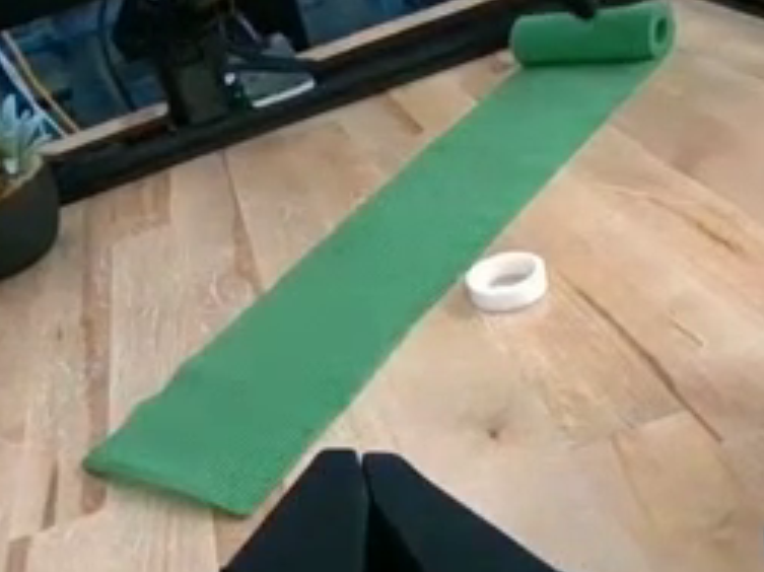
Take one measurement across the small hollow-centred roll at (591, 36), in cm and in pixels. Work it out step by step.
True size ≈ 10.4 cm
Edges: (513, 45), (670, 28)
Size in the image = √((670 − 513)² + (45 − 28)²) = 158 px
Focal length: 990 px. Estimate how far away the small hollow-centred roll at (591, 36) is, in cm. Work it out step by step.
Depth = focal length × true size / size in the image = 990 × 10.4 / 158 = 65.2 cm
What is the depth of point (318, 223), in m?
0.573
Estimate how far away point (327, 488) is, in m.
0.095
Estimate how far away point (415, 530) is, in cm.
8.4
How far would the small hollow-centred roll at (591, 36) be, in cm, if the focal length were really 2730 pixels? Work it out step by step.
Depth = focal length × true size / size in the image = 2730 × 10.4 / 158 = 179.7 cm
